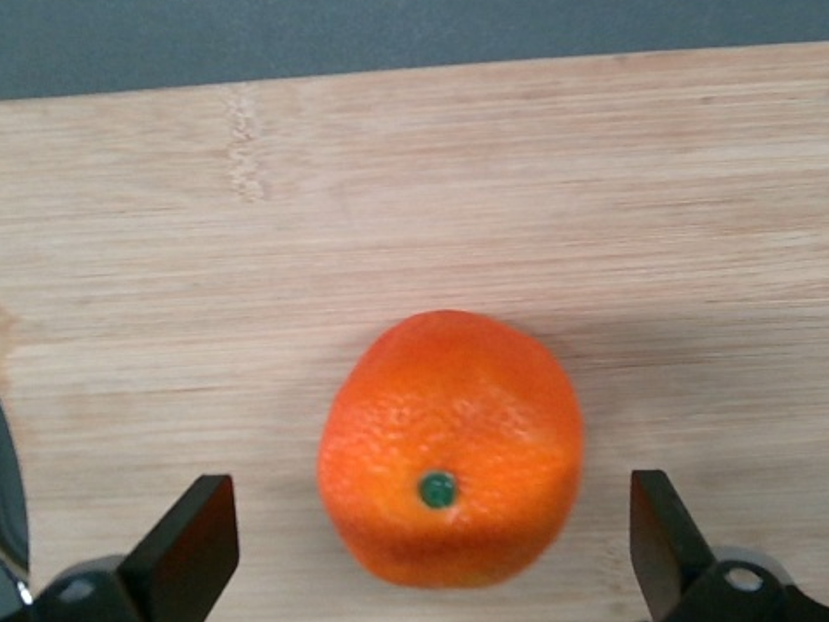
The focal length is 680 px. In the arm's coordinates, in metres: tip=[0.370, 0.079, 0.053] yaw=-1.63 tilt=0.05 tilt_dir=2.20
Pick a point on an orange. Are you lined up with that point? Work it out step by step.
Orange: at (451, 449)
Going straight down, the gripper lands at: (435, 516)
Error right in the image ≈ 0.004 m
Error up in the image ≈ 0.019 m
Image right, in the arm's axes = (cos(yaw), sin(yaw)) = (cos(-1.63), sin(-1.63)) = (-0.059, -0.998)
Image up, in the arm's axes = (-sin(yaw), cos(yaw)) = (0.998, -0.059)
Move = error right * image right + error up * image up = 0.004 * (-0.059, -0.998) + 0.019 * (0.998, -0.059) = (0.019, -0.005) m
Target = tip + move = (0.370, 0.079) + (0.019, -0.005) = (0.389, 0.074) m
Distance to move = sqrt(0.019^2 + (-0.005)^2) = 0.01965 m
Lined up (within 0.02 m)? 0.01965 < 0.02, so yes
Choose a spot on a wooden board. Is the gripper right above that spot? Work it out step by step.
Wooden board: at (753, 221)
Going straight down, the gripper lands at: (435, 516)
Error right in the image ≈ 0.089 m
Error up in the image ≈ 0.068 m
Image right, in the arm's axes = (cos(yaw), sin(yaw)) = (cos(-1.63), sin(-1.63)) = (-0.059, -0.998)
Image up, in the arm's axes = (-sin(yaw), cos(yaw)) = (0.998, -0.059)
Move = error right * image right + error up * image up = 0.089 * (-0.059, -0.998) + 0.068 * (0.998, -0.059) = (0.063, -0.093) m
Target = tip + move = (0.370, 0.079) + (0.063, -0.093) = (0.433, -0.014) m
Distance to move = sqrt(0.063^2 + (-0.093)^2) = 0.112 m
Lined up (within 0.02 m)? 0.112 >= 0.02, so no
